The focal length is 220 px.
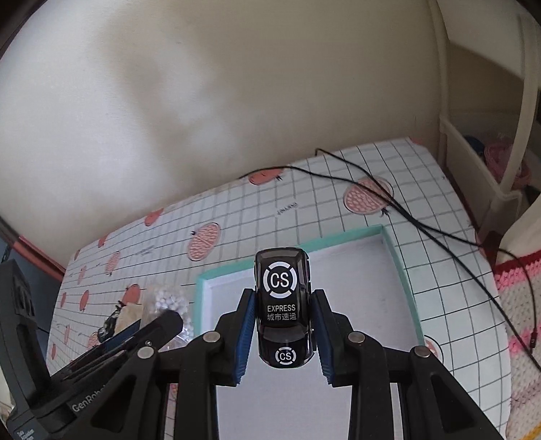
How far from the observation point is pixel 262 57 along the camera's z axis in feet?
0.951

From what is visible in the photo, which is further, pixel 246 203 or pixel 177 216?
pixel 177 216

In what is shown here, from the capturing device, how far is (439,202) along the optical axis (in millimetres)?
221

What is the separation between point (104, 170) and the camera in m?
0.465

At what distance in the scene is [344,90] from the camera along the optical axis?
0.322 meters

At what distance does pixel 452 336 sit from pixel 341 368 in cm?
17.5

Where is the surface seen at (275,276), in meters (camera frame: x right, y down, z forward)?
(0.002, 0.028, 0.109)

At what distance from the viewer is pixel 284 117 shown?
375 mm

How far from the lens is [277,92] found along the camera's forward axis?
33.9cm

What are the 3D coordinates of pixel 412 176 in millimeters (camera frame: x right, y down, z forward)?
(195, -65, 261)

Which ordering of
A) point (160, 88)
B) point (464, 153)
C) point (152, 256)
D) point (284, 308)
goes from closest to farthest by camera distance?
point (284, 308)
point (464, 153)
point (160, 88)
point (152, 256)

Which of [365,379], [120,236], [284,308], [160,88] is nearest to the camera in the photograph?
[365,379]

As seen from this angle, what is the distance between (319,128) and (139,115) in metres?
0.362

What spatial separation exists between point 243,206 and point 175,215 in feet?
0.565

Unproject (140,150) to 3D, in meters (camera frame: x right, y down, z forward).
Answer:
(-0.296, -0.162, 0.429)

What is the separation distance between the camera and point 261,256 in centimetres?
11.6

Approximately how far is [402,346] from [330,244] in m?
0.132

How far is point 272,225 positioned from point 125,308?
0.839ft

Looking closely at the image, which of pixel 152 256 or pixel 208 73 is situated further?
pixel 152 256

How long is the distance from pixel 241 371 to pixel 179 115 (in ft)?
1.418

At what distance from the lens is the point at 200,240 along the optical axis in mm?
356

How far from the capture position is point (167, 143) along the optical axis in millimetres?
419

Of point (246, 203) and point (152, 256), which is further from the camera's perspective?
point (152, 256)
